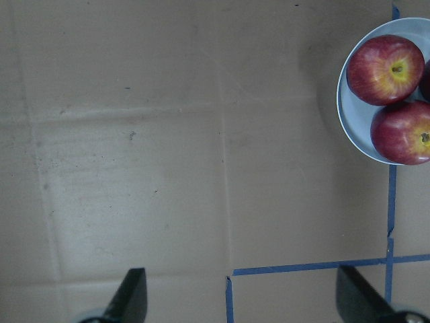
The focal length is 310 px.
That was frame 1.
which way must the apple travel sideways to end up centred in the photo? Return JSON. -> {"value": "left"}
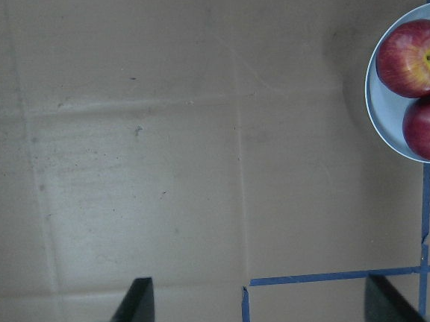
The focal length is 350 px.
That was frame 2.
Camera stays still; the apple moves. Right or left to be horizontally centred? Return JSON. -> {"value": "left"}
